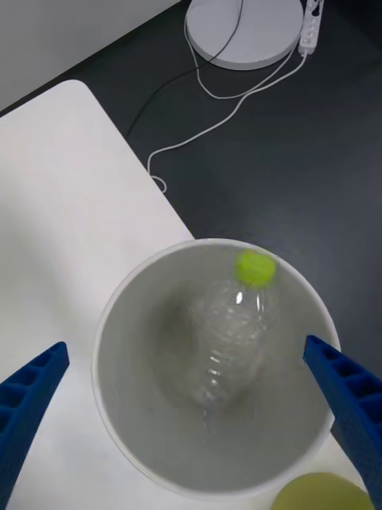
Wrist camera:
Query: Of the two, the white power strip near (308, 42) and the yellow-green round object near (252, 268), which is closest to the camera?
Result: The yellow-green round object
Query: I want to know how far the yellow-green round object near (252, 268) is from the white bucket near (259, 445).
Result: ~16.4 centimetres
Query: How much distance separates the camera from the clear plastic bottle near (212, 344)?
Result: ~46.1 centimetres
